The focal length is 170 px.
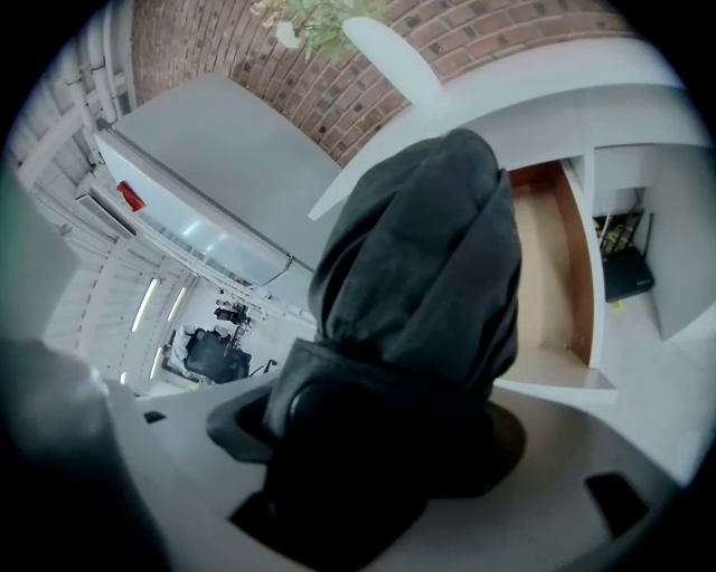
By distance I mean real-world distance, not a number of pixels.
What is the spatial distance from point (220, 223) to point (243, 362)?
1.534 meters

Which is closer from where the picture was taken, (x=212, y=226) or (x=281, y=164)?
(x=212, y=226)

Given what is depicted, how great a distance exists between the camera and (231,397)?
0.069 m

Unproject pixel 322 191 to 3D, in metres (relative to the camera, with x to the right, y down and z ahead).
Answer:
(-0.137, -0.370, 0.582)

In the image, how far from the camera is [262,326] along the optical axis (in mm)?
3078

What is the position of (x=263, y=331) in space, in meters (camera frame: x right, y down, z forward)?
(-1.802, 0.806, 2.896)

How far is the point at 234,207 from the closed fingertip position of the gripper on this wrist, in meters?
0.523

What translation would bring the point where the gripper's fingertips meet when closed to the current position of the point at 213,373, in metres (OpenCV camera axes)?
(-1.509, 0.834, 1.214)

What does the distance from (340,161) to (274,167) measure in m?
0.346

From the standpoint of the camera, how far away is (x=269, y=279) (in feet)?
2.023

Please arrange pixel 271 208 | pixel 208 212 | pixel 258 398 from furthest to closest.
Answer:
1. pixel 271 208
2. pixel 208 212
3. pixel 258 398

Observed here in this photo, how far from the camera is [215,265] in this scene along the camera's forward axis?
0.748m

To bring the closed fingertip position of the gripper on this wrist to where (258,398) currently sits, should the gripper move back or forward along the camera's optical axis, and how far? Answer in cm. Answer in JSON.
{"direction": "back", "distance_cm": 3.2}

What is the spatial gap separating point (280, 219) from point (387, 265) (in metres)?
0.507

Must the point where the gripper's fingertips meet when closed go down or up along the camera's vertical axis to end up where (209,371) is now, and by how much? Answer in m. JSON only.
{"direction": "down", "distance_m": 0.809}

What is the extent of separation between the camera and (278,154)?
0.466 meters

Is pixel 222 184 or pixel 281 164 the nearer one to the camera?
pixel 222 184

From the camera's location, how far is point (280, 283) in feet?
1.994

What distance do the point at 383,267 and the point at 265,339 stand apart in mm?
3094

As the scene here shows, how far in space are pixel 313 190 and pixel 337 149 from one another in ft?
0.909

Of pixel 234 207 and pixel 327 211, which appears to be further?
pixel 234 207

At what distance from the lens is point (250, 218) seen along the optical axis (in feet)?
1.360

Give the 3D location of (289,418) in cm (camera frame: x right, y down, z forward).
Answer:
(-3.1, 5.9, 6.2)

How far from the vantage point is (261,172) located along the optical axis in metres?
0.431

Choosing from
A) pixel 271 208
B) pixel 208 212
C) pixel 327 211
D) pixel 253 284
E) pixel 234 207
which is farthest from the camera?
pixel 253 284

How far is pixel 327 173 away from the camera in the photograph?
60.0 centimetres

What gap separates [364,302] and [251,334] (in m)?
4.522
